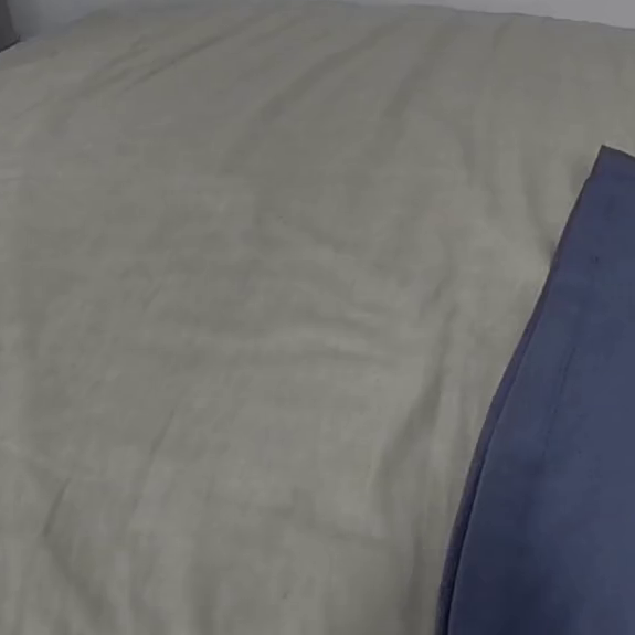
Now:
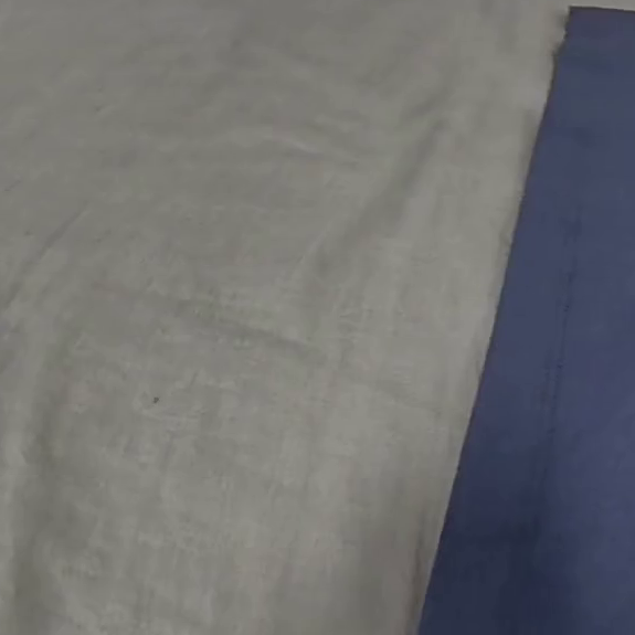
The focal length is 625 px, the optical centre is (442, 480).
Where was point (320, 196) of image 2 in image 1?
[371, 400]
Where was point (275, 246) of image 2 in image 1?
[346, 454]
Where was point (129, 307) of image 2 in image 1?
[242, 516]
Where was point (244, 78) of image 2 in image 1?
[276, 267]
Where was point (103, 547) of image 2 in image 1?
out of view
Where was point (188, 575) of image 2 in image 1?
out of view
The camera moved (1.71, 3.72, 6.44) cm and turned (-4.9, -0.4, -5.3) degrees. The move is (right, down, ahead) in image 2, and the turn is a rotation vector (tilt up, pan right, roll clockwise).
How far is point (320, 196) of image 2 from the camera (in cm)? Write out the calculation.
In image 1: (371, 400)
Lens distortion: too large to triangulate
Depth: about 19.4 cm
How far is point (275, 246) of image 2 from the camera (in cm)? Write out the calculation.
In image 1: (346, 454)
Lens distortion: too large to triangulate
Depth: about 17.8 cm
